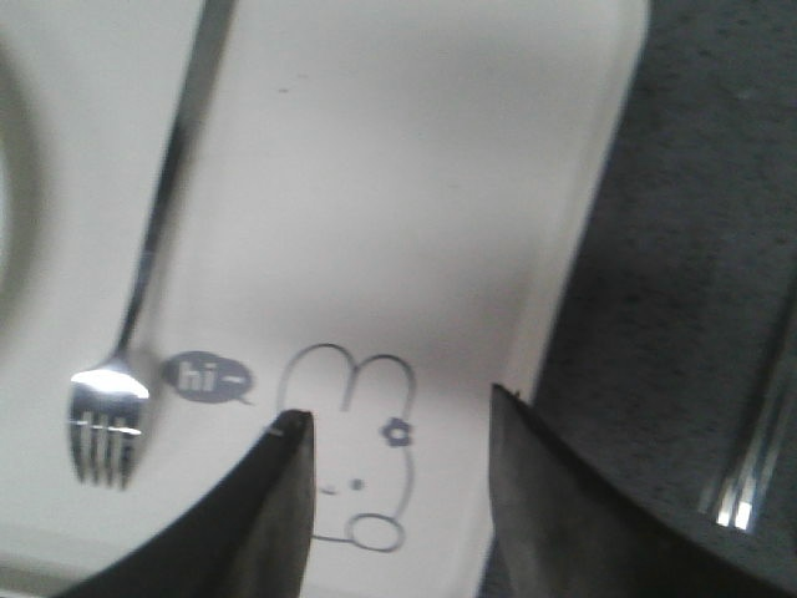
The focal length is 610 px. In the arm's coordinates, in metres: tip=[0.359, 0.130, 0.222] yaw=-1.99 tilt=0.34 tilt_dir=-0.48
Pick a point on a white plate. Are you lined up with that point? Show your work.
White plate: pixel (400, 156)
Where the gripper would land: (402, 367)
Offset right in the picture: about 0.001 m
Offset up in the picture: about 0.076 m
Picture right, in the arm's axes = (cos(yaw), sin(yaw)) = (cos(-1.99), sin(-1.99)) = (-0.407, -0.913)
Picture up, in the arm's axes = (-sin(yaw), cos(yaw)) = (0.913, -0.407)
Move = offset right * picture right + offset up * picture up = 0.001 * (-0.407, -0.913) + 0.076 * (0.913, -0.407) = (0.069, -0.032) m
Goal = tip + move = (0.359, 0.130) + (0.069, -0.032) = (0.428, 0.098) m
Distance to move = sqrt(0.069^2 + (-0.032)^2) = 0.076 m
Lined up (within 0.02 m)? 0.076 >= 0.02, so no
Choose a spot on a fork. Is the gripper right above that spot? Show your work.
Fork: pixel (108, 398)
Where the gripper would land: (402, 367)
Offset right in the picture: about -0.096 m
Offset up in the picture: about -0.003 m
Picture right, in the arm's axes = (cos(yaw), sin(yaw)) = (cos(-1.99), sin(-1.99)) = (-0.407, -0.913)
Picture up, in the arm's axes = (-sin(yaw), cos(yaw)) = (0.913, -0.407)
Move = offset right * picture right + offset up * picture up = -0.096 * (-0.407, -0.913) + (-0.003) * (0.913, -0.407) = (0.036, 0.089) m
Goal = tip + move = (0.359, 0.130) + (0.036, 0.089) = (0.395, 0.219) m
Distance to move = sqrt(0.036^2 + 0.089^2) = 0.096 m
Lined up (within 0.02 m)? 0.096 >= 0.02, so no
